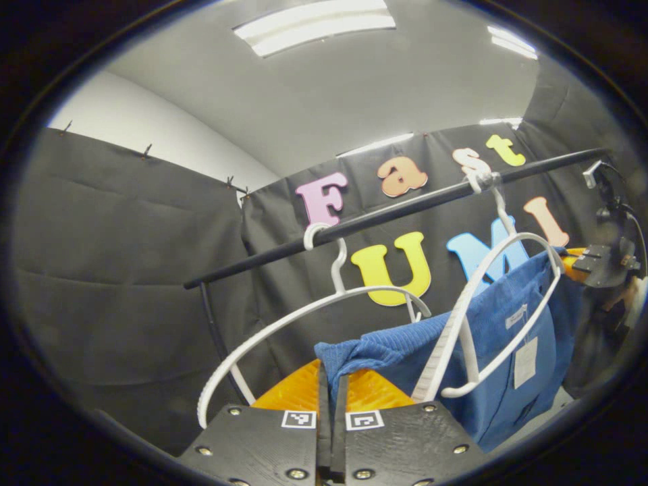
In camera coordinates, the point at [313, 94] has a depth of 167.4 centimetres.
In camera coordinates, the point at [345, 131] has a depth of 228.0 centimetres.
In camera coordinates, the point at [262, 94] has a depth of 152.7 centimetres.
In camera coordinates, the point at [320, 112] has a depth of 193.1 centimetres.
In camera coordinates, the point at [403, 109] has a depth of 191.4 centimetres.
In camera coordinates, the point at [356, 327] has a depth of 78.0 centimetres.
